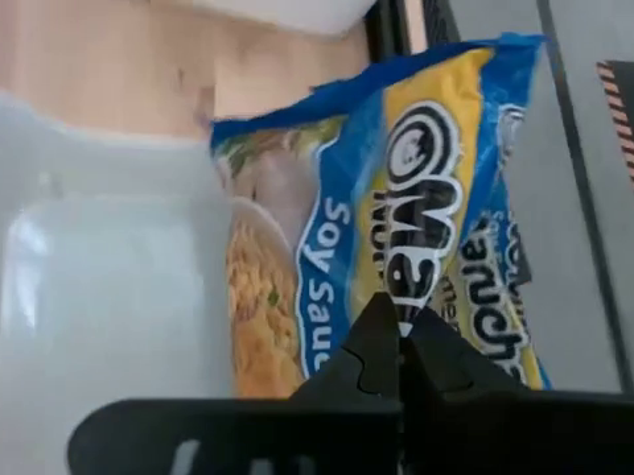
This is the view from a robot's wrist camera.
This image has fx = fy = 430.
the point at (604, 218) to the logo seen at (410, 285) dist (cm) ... 183.2
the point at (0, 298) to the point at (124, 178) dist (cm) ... 7.0
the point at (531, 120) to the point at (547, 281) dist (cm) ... 60.2
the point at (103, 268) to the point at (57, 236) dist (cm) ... 2.3
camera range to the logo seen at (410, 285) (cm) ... 9.0
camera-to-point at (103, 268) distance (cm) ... 19.7
